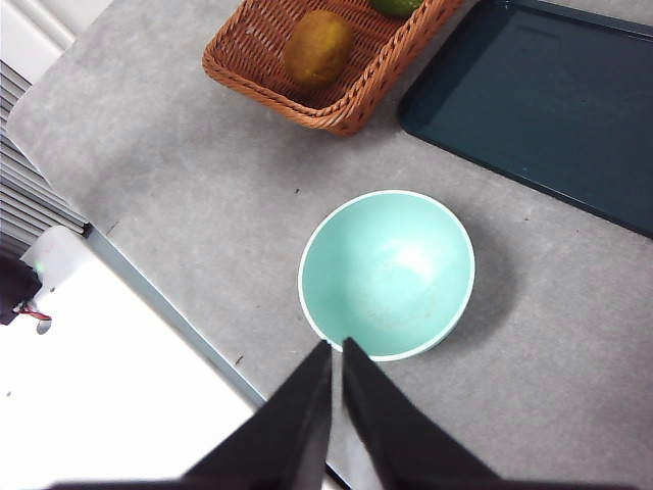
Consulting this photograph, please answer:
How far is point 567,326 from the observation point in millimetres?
304

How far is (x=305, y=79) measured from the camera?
0.438 meters

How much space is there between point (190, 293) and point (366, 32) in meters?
0.309

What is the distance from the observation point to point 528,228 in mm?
339

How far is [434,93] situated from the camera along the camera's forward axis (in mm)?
412

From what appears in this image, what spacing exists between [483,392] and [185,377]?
0.778 ft

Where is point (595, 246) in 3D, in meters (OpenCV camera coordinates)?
(0.179, 0.002, 0.318)

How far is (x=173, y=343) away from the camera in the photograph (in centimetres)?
40.2

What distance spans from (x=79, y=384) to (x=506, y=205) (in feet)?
1.305

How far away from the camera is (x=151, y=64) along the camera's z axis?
1.908ft

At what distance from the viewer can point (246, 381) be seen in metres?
0.369

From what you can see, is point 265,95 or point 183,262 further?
point 183,262

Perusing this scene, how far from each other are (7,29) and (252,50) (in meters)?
1.095

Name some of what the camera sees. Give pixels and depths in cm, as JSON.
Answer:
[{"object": "wicker basket", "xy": [347, 97], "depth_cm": 36.4}, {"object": "brownish oval fruit", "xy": [317, 47], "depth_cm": 42.6}]

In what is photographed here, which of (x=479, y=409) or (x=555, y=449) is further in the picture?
(x=479, y=409)

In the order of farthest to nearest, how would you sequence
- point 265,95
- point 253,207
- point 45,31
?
point 45,31
point 253,207
point 265,95

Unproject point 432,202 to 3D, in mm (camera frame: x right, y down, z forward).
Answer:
(68, -29, 323)

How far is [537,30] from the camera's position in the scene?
15.76 inches
